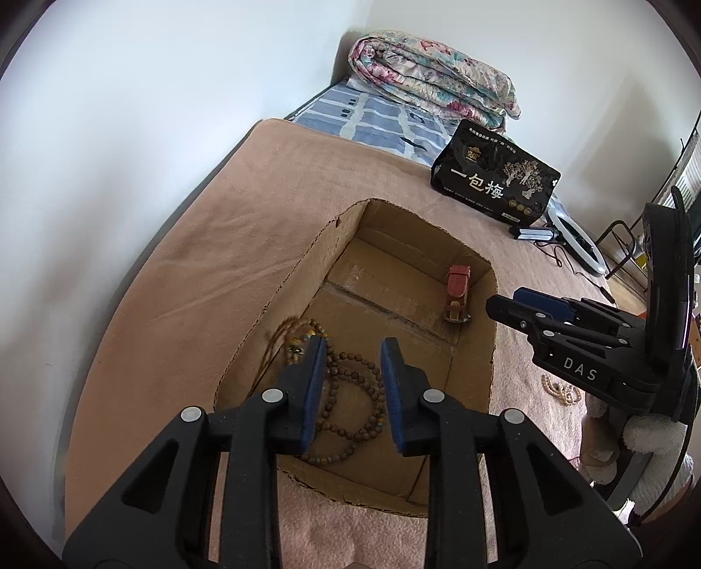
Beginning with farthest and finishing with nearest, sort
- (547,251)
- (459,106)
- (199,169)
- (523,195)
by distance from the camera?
1. (459,106)
2. (547,251)
3. (523,195)
4. (199,169)

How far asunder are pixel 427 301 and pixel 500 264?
0.19 m

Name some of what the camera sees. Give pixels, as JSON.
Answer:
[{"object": "pearl string", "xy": [563, 390]}]

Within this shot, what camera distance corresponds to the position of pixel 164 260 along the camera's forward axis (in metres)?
0.23

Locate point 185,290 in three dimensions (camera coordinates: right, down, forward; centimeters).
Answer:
(-16.0, 1.5, 22.4)

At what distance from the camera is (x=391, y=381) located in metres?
0.09

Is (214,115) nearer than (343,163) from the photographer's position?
Yes

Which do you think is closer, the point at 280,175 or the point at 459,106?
the point at 280,175

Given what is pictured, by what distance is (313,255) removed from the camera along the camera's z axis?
8.88 inches

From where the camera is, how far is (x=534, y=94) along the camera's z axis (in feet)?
3.45

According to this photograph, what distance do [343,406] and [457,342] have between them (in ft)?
0.45

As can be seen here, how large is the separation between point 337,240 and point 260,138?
11.19 inches

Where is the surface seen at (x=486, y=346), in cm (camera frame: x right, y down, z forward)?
(12.1, 6.3, 21.3)

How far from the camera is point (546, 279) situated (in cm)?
41.0

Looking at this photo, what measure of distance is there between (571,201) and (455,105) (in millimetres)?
1415

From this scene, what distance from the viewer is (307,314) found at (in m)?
0.24

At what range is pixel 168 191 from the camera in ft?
0.86

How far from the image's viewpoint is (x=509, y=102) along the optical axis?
2.565 feet
